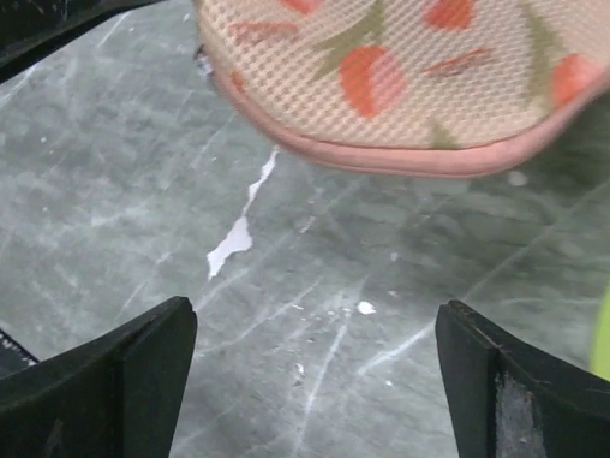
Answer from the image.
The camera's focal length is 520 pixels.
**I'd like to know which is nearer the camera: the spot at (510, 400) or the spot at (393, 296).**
the spot at (510, 400)

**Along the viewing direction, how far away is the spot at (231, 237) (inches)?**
approx. 11.3 inches

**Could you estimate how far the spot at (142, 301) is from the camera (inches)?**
approx. 11.9 inches

